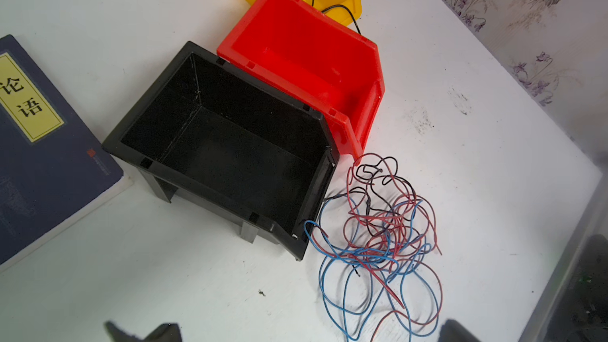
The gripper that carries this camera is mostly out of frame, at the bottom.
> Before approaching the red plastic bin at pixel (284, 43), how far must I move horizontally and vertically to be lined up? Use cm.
Slide 3.4cm left and 8.1cm up.
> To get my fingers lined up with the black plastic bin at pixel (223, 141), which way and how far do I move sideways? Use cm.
9.7cm left to line up with the black plastic bin at pixel (223, 141).
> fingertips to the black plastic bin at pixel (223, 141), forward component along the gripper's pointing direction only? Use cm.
22.7cm along the approach axis.
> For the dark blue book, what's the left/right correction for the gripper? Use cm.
About 24.8cm left, I think.
